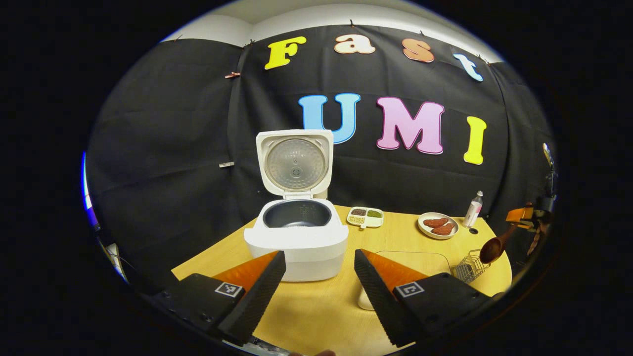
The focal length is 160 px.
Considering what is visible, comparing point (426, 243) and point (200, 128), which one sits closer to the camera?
point (426, 243)

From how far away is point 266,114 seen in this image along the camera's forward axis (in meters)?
0.842

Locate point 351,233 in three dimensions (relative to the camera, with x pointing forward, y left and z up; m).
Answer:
(0.577, -0.130, -0.230)

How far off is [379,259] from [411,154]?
73.2 centimetres

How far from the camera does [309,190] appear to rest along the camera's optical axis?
56.3cm

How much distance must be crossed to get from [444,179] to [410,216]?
299mm

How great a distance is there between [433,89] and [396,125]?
1.119ft

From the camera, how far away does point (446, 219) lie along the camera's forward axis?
0.546 metres

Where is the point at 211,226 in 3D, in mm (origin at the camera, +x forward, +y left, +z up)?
(843, 712, -341)

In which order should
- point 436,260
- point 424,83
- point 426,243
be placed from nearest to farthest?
point 436,260 → point 426,243 → point 424,83

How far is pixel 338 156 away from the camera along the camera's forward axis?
0.812 meters

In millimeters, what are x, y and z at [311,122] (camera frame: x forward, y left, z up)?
(801, 36, 365)

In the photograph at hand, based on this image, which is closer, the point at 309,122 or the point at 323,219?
the point at 323,219

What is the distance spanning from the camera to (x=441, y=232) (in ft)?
1.560

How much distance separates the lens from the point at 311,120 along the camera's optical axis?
796 mm

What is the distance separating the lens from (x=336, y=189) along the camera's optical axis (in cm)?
86.9

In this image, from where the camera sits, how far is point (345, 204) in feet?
2.878

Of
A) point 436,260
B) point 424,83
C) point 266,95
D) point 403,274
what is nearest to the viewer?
point 403,274

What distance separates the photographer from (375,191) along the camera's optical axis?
0.799 metres

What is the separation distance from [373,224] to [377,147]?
1.384ft

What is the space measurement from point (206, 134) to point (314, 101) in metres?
0.679

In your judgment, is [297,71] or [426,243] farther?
[297,71]

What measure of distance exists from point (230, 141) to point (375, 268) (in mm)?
1090
